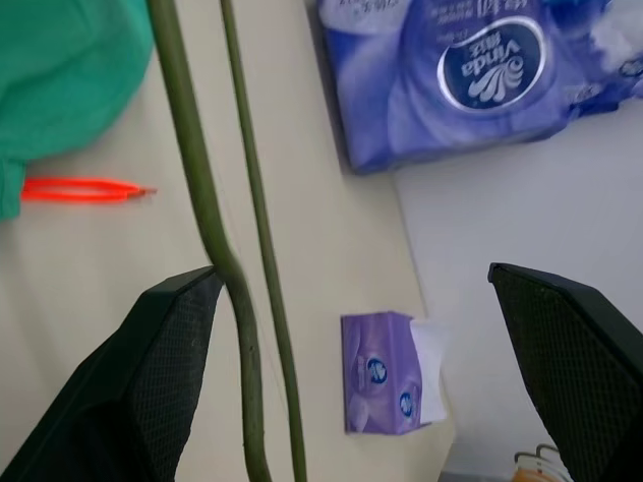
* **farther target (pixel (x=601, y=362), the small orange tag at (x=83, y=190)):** small orange tag at (x=83, y=190)
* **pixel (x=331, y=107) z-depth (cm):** 50
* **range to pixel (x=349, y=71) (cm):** 45
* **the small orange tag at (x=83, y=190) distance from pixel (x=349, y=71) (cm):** 33
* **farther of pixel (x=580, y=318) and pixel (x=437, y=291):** pixel (x=437, y=291)
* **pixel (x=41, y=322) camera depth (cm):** 19
